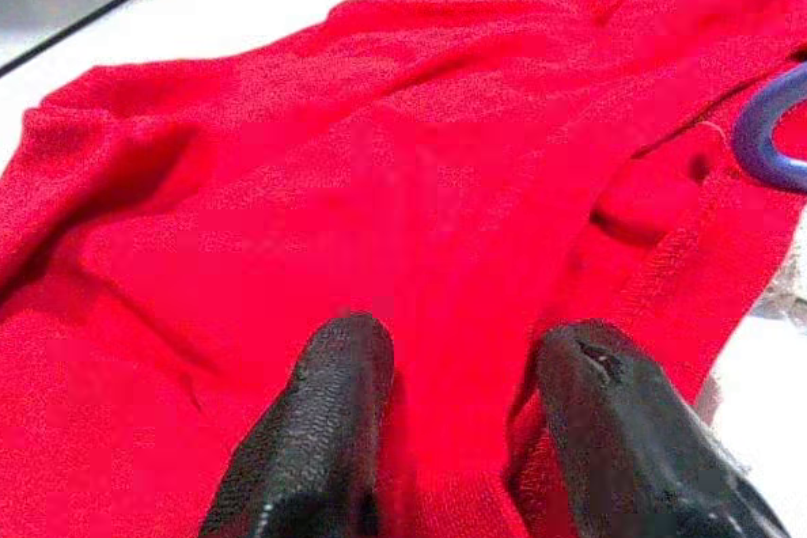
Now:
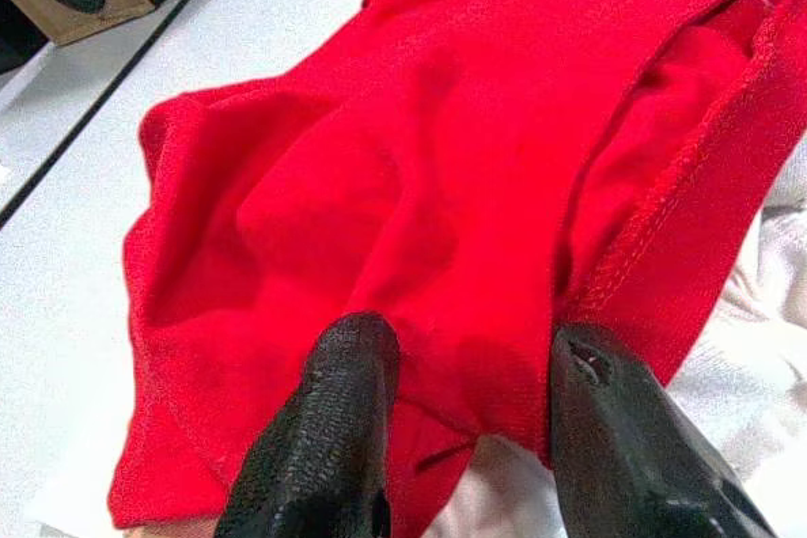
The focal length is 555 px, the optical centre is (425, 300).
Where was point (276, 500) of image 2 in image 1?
on the gripper
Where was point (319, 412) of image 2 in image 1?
on the gripper
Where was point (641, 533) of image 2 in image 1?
on the gripper
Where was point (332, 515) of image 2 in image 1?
on the gripper
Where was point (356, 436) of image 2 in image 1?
on the gripper
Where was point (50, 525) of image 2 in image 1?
out of view
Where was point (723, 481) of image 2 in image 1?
on the gripper
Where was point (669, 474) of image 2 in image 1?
on the gripper
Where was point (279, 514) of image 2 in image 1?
on the gripper
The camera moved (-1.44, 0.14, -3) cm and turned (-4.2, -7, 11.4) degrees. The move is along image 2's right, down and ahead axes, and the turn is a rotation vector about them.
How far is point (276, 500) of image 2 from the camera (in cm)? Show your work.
Same point in image 1: it moves with the camera, so can't triangulate
Depth by eye ≈ 5.8 cm
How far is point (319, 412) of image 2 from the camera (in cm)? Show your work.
Same point in image 1: it moves with the camera, so can't triangulate
Depth by eye ≈ 6.8 cm
